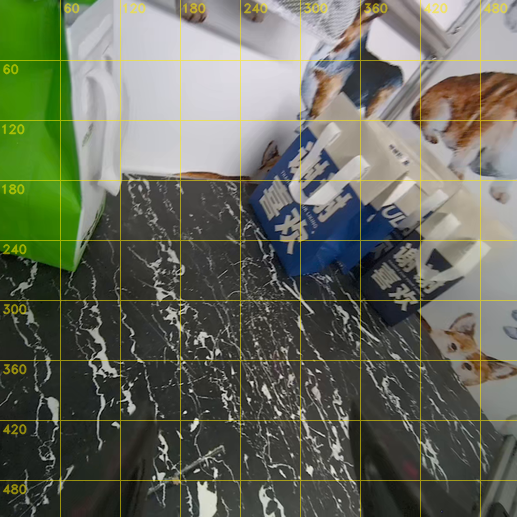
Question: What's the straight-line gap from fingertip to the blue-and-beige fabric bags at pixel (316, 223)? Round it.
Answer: Around 18 inches, I'd say.

